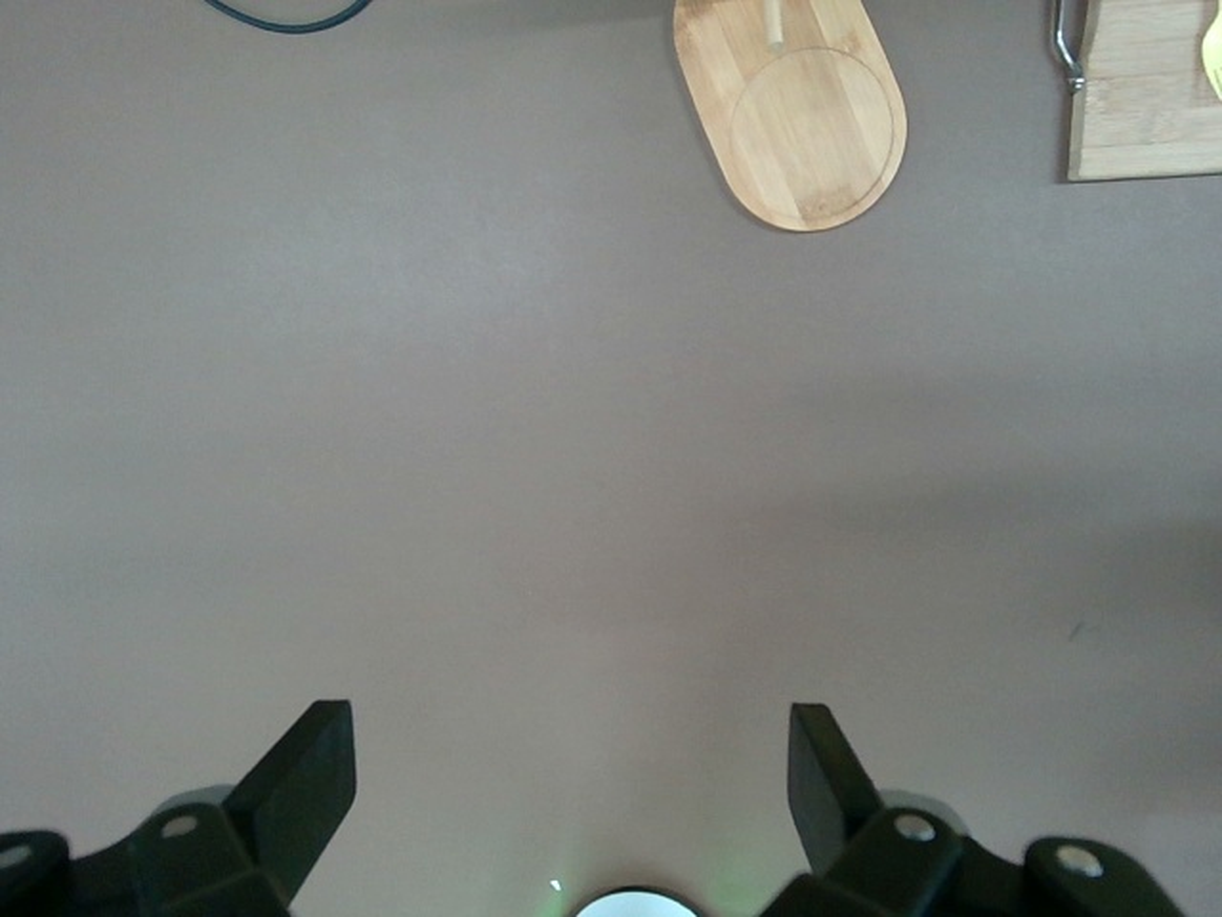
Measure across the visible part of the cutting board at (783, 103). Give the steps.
Physical size ~ 13.9 cm
Edge pixels: (706, 131), (889, 65)
Size in pixels = sqrt((889 - 706)**2 + (131 - 65)**2) = 195 px
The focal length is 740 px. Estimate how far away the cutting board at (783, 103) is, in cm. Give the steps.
Depth = focal length * physical size / size in pixels = 740 * 13.9 / 195 = 52.7 cm
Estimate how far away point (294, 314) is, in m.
0.61
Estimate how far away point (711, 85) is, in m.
0.55
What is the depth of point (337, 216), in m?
0.59
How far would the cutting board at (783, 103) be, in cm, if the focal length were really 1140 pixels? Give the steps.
Depth = focal length * physical size / size in pixels = 1140 * 13.9 / 195 = 81.3 cm
